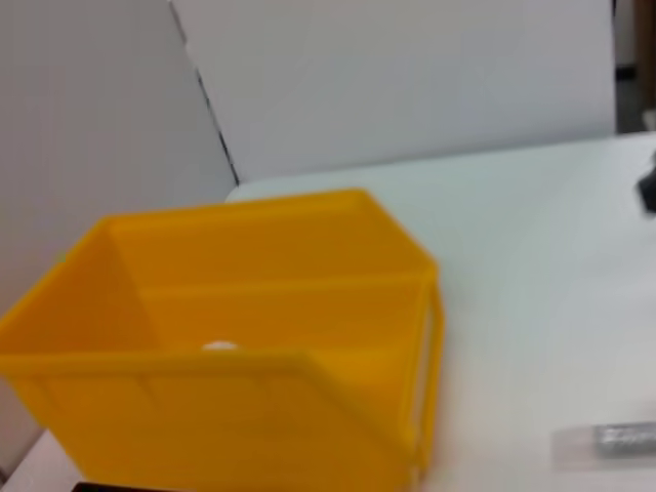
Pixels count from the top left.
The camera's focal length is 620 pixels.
Q1. The spot at [487, 62] — depth? Tell me briefly.
A1. The spot at [487, 62] is at a depth of 589 mm.

Q2. Estimate how far from the lens the glue at [606, 444] is. Use a full sentence.
A2. The z-distance from the camera to the glue at [606, 444] is 312 mm.

Q3. How far is it from the yellow trash can at [235, 339] over to the glue at [606, 444]? Use a full sentence.
A3. As the crow flies, the yellow trash can at [235, 339] to the glue at [606, 444] is 234 mm.

Q4. Please estimate how far the spot at [550, 176] lies from the spot at [638, 268]. Use a full sentence.
A4. The spot at [550, 176] and the spot at [638, 268] sit about 144 mm from each other.

Q5. Tell me which of the yellow trash can at [235, 339] and the spot at [550, 176] sits nearer to the lens. Use a full sentence.
A5. Of the yellow trash can at [235, 339] and the spot at [550, 176], the shallower in depth is the yellow trash can at [235, 339].

Q6. In this picture, how far from the camera is the spot at [459, 186]? Tell me briefly.
A6. The spot at [459, 186] is at a depth of 565 mm.

Q7. distance between the spot at [468, 86] and the spot at [490, 333]? Use a full sentence.
A7. Taking depth into account, the spot at [468, 86] and the spot at [490, 333] are 298 mm apart.

